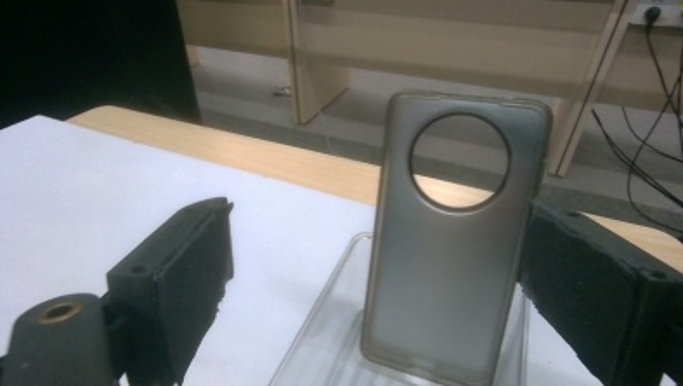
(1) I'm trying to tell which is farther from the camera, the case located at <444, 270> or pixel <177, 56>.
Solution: It would be pixel <177, 56>.
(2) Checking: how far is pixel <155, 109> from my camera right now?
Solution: Roughly 1.53 m from the viewpoint.
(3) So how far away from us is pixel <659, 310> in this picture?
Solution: It's roughly 0.06 m from the lens.
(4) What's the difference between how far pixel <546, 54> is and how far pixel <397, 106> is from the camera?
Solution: 1.13 m.
